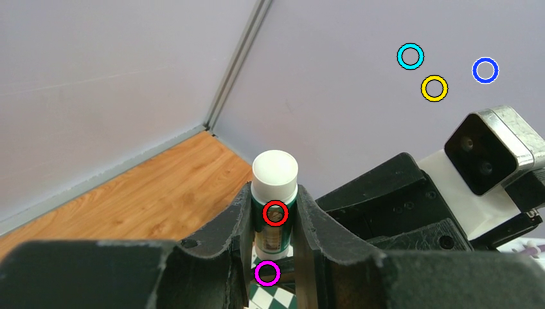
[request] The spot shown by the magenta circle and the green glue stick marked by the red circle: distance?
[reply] 52 millimeters.
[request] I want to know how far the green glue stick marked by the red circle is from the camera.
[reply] 113 millimeters.
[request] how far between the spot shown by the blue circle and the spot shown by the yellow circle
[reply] 102 millimeters.
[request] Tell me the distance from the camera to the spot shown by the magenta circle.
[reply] 148 millimeters.
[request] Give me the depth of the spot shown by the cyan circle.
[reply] 645 millimeters.
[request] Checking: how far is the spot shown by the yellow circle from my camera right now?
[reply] 653 millimeters.
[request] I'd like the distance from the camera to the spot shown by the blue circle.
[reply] 601 millimeters.
